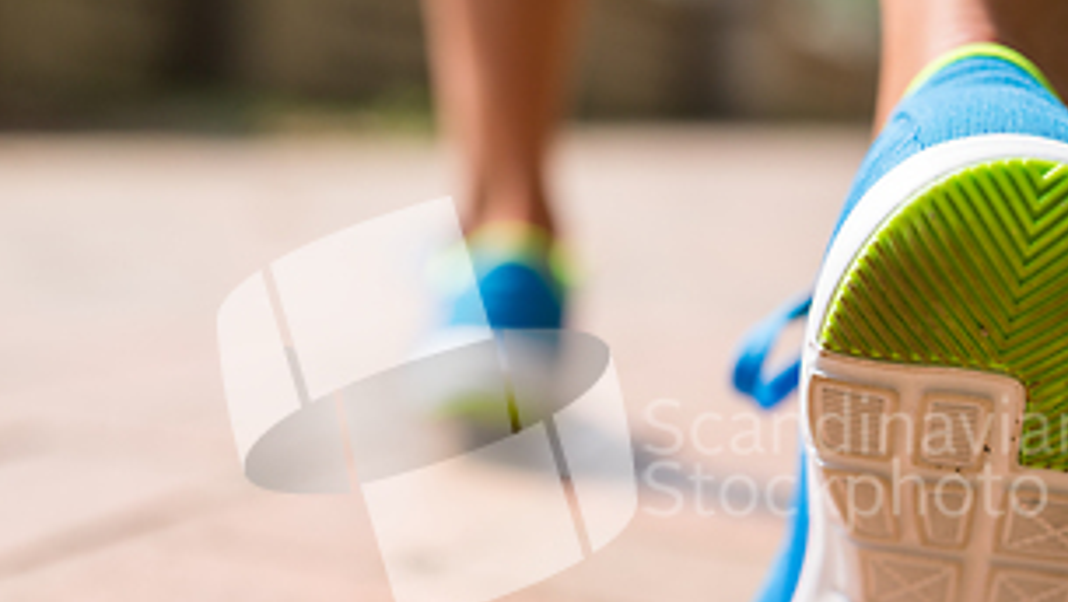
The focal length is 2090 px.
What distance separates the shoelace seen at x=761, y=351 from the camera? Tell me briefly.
The shoelace seen at x=761, y=351 sits about 21.9 inches away.
